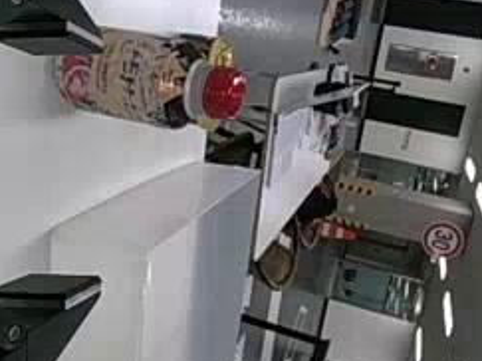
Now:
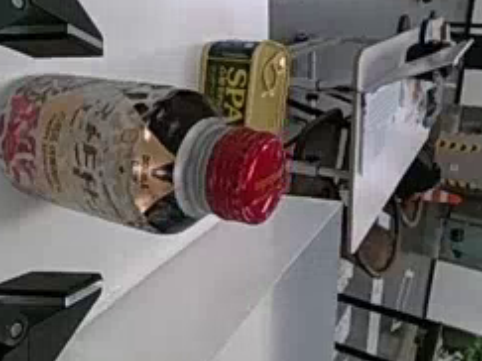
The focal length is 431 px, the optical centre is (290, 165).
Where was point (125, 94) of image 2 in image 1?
[156, 38]
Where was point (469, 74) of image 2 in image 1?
[368, 124]
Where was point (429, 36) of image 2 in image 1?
[335, 78]
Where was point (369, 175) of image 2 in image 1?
[276, 191]
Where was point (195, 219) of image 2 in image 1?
[190, 119]
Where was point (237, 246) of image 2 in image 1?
[183, 186]
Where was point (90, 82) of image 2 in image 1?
[126, 30]
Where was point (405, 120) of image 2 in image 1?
[310, 148]
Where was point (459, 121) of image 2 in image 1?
[358, 167]
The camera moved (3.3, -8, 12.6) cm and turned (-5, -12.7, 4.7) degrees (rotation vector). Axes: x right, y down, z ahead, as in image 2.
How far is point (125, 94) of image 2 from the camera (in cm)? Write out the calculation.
Same point in image 1: (156, 38)
Lens distortion: small
Without the rotation = (156, 38) rotated by (5, 12.7, -4.7) degrees = (242, 10)
Disparity in x = 242 - 125 = 117 px
Pixels from centre = 242 - 290 = -48 px
Depth = (focal length · move right - pixels from centre · move ahead) / disparity = (431 · 3.3 - (-48) · 12.6) / 117 = (1422.3 - (-604.8)) / 117 = 2027.1 / 117 = 17.3 cm
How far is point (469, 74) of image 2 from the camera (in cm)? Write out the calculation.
Same point in image 1: (368, 124)
Lens distortion: small
Without the rotation = (368, 124) rotated by (5, 12.7, -4.7) degrees = (469, 70)
Disparity in y = 70 - 74 = -4 px, too small to triangulate
Estimated depth ≈ 858.9 cm
